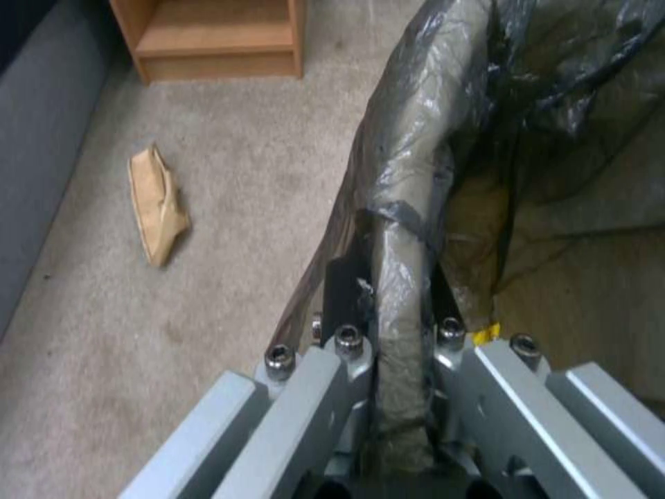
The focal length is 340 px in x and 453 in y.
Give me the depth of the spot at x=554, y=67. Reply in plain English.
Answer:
154 mm.
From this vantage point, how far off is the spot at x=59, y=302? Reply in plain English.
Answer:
I'd say 565 mm.
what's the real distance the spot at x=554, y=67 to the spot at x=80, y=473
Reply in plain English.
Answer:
Straight line: 602 mm.
